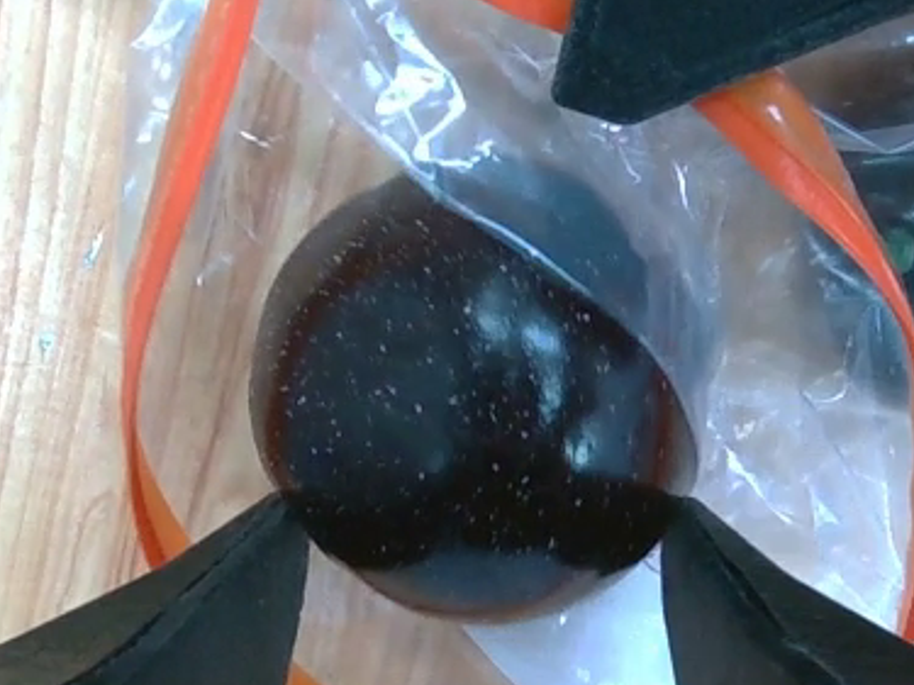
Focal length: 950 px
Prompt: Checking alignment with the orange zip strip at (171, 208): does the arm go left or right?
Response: Left.

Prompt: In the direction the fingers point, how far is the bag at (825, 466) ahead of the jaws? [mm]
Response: Approx. 33 mm.

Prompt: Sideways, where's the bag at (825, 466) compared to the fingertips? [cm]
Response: Right: 6.8 cm.

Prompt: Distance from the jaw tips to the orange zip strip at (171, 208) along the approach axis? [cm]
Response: Approx. 4.0 cm.

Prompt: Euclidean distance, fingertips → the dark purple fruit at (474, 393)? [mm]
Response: Approx. 33 mm.

